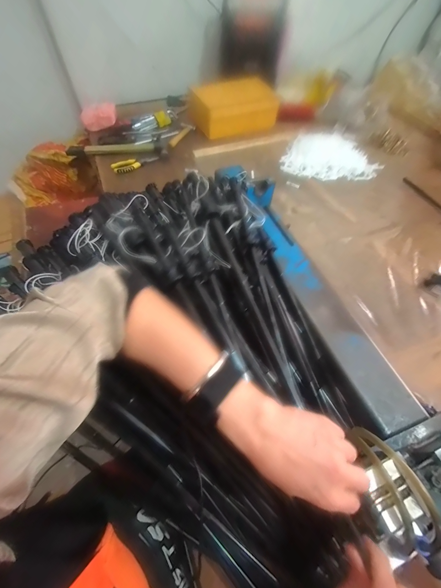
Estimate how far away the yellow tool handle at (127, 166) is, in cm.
79.8
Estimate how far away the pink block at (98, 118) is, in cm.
90.3
